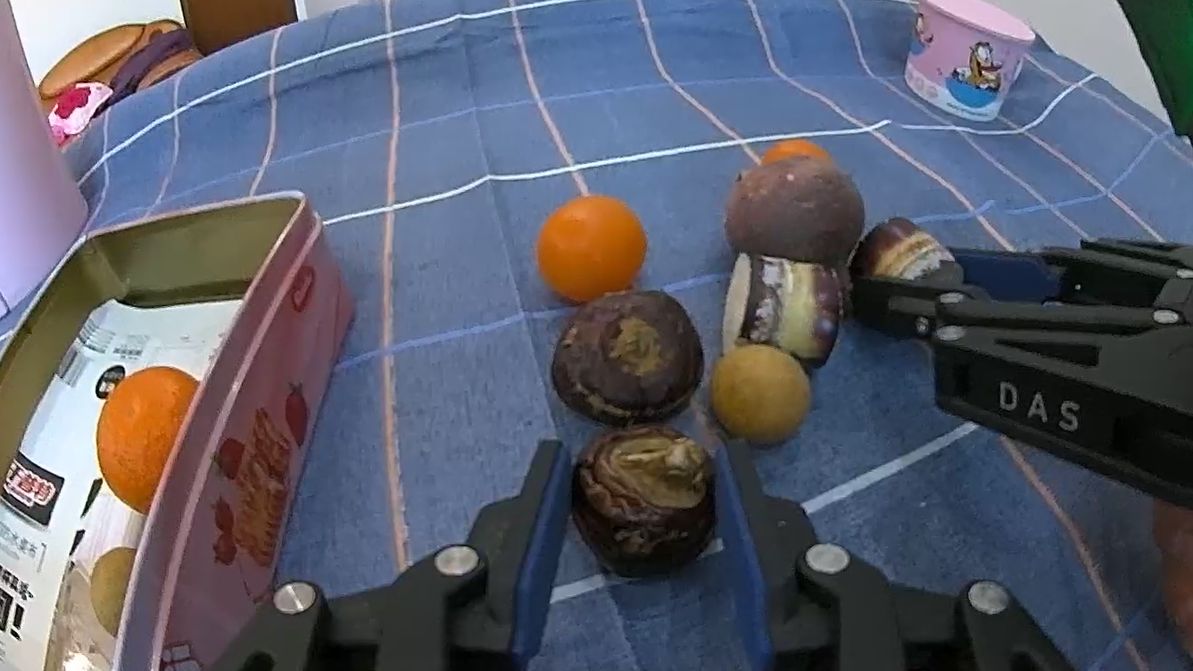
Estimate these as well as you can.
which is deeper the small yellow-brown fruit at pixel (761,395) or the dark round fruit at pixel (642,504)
The small yellow-brown fruit.
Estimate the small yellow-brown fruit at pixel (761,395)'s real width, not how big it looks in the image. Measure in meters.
~0.03 m.
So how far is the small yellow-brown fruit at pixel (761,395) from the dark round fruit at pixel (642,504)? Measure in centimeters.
~4 cm.
